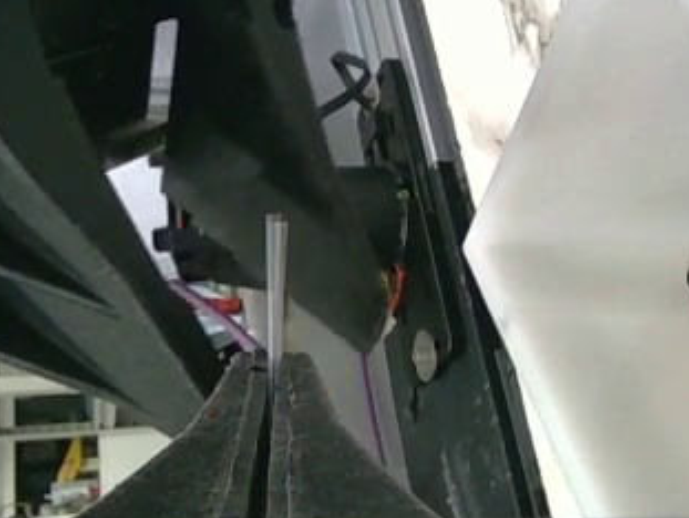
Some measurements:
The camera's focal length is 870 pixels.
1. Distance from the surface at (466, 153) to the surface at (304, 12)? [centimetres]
Measured in 3D, the distance from the surface at (304, 12) to the surface at (466, 153) is 34.1 cm.
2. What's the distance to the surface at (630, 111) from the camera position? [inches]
The depth of the surface at (630, 111) is 9.5 in.
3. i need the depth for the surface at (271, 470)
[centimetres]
The surface at (271, 470) is at a depth of 9.1 cm.
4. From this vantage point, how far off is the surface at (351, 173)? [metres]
The depth of the surface at (351, 173) is 0.515 m.
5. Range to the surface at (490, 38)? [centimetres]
Along the camera's viewing axis, the surface at (490, 38) is 43.2 cm out.
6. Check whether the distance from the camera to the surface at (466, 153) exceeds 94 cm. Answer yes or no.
no
